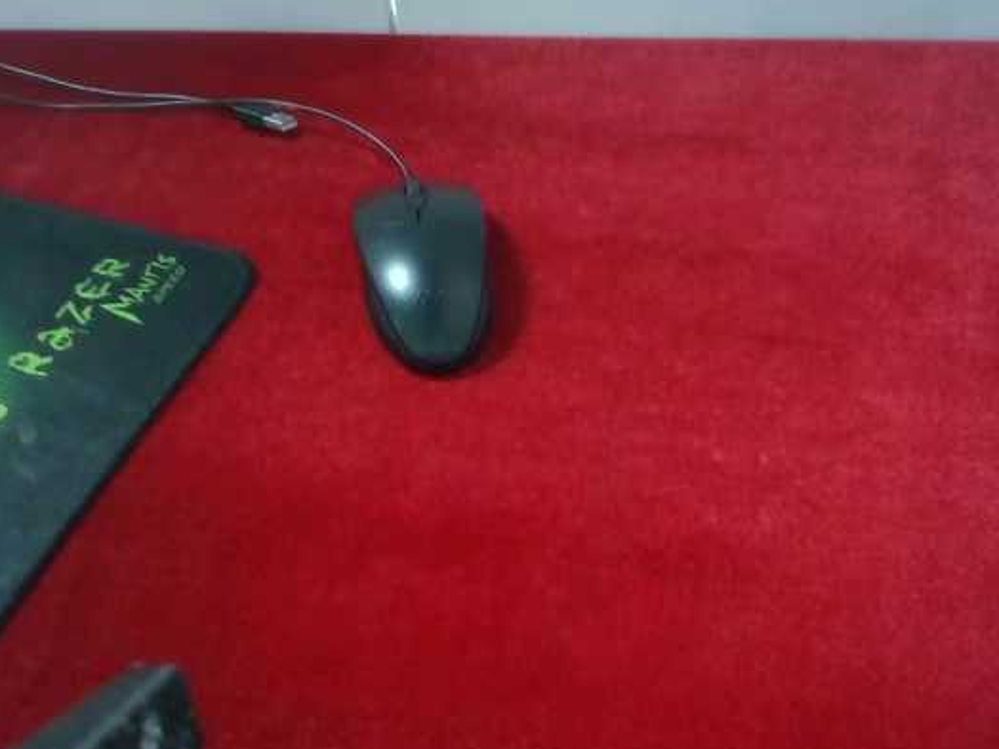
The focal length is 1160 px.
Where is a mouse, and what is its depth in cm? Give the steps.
Position in the image: (422, 233)
Endpoints: (366, 282), (485, 272)
Size in pixels = sqrt((485 - 366)^2 + (282 - 272)^2) = 119 px
Physical size: about 4.9 cm
Distance = focal length * physical size / size in pixels = 1160 * 4.9 / 119 = 47.8 cm
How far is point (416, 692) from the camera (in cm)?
39.1
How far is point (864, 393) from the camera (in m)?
0.484
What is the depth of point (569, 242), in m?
0.541
